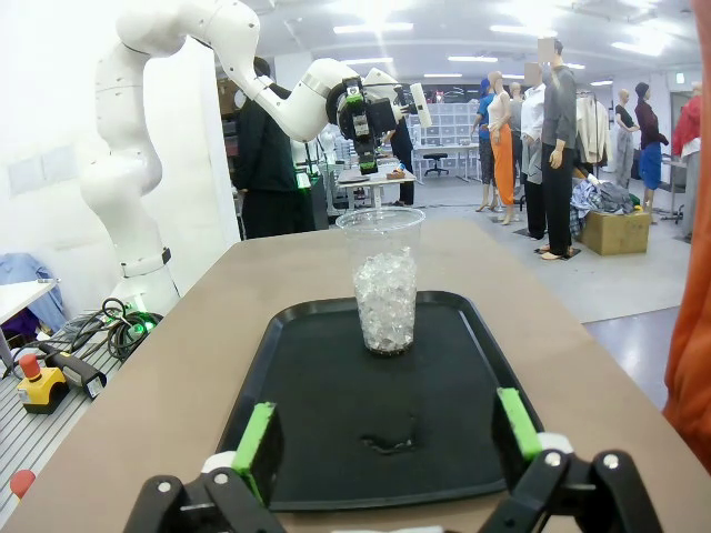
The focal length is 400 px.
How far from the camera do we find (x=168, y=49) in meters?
0.67

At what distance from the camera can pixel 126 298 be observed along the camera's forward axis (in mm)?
779

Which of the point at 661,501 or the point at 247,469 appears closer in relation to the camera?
the point at 247,469

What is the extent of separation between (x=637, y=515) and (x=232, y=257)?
883mm

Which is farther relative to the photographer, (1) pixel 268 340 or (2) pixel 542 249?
(2) pixel 542 249

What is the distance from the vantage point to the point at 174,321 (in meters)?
0.58

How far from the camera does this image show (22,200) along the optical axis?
1807mm

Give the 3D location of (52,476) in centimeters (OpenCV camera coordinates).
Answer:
(-27.5, 18.4, 27.2)

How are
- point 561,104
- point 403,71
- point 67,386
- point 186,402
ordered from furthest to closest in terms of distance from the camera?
point 403,71, point 561,104, point 67,386, point 186,402

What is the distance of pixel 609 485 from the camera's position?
0.07m

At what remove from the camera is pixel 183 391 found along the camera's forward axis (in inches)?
15.68

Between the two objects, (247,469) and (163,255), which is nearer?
(247,469)

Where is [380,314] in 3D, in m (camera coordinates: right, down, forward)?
(0.033, 0.036, 0.413)

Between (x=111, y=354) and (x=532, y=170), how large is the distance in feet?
11.67

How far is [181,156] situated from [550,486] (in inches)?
78.54

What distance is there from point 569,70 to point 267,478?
10.441ft

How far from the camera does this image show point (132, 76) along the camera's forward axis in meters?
0.66

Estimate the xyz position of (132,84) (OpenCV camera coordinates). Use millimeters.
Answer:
(-431, -390, 667)

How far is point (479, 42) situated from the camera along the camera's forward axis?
4.70 meters

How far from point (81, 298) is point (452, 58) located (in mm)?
5341

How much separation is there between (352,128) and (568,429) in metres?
0.50

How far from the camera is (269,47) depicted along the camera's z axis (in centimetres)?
473.2

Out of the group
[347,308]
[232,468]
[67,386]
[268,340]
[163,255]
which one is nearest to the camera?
[232,468]
